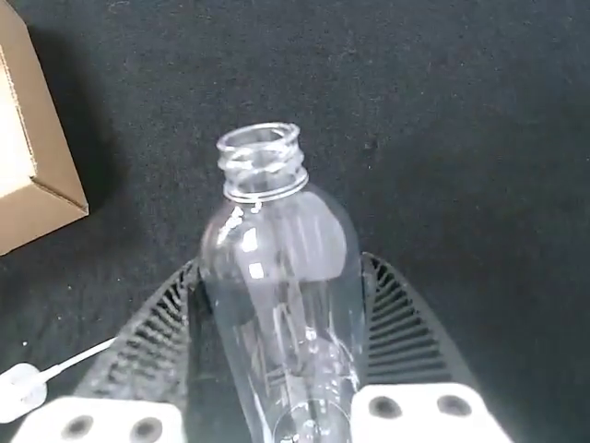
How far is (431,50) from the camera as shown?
251mm

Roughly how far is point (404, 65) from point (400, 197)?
0.271 ft

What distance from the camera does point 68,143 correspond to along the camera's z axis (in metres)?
0.258

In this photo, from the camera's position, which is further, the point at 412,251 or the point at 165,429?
the point at 412,251

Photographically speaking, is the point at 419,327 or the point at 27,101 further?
the point at 27,101

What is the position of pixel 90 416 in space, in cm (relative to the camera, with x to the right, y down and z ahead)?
(-3.6, 3.6, 7.6)

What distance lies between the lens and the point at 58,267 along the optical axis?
0.235m

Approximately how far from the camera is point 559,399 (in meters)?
0.192

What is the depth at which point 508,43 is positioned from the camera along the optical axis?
0.247 m

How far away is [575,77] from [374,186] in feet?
0.429

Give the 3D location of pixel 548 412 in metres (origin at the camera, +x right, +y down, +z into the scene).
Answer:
(0.119, 0.090, 0.191)

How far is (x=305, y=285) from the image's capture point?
4.40 inches

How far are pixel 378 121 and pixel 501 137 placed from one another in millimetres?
67

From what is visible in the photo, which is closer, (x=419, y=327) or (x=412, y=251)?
(x=419, y=327)

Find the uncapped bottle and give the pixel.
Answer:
[266,184]

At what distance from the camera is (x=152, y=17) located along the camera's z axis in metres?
0.280

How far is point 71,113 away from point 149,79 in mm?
53

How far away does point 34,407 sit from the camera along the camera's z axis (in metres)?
0.207
